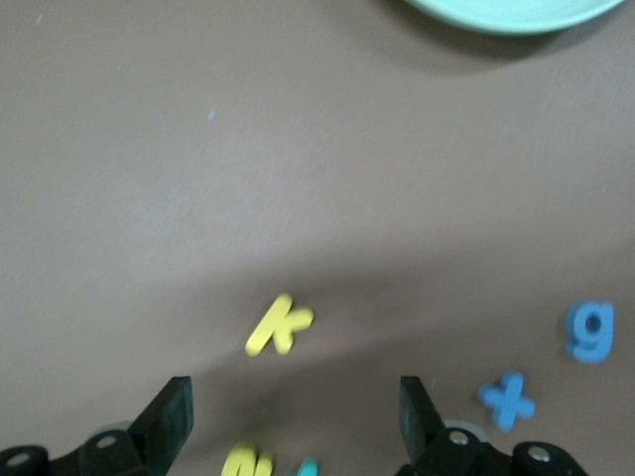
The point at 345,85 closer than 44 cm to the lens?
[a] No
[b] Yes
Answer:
b
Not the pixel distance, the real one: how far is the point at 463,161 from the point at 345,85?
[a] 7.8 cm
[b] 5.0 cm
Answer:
a
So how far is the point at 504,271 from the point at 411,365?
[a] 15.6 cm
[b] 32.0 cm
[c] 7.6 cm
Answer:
c
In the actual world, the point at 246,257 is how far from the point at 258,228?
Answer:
1.7 cm
